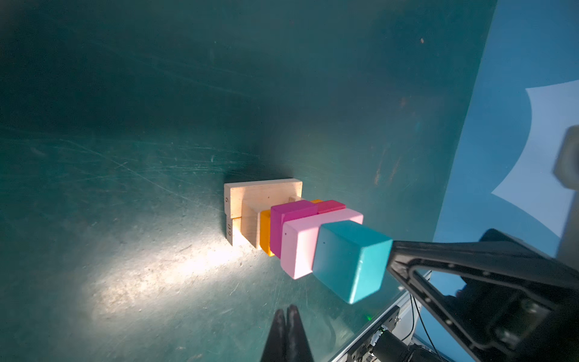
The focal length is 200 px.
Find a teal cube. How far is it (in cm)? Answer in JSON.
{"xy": [352, 249], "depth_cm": 10.0}
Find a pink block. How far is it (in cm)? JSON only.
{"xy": [302, 229], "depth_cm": 11.1}
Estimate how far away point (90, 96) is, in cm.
11.0
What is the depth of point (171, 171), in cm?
14.2
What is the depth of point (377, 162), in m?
0.294
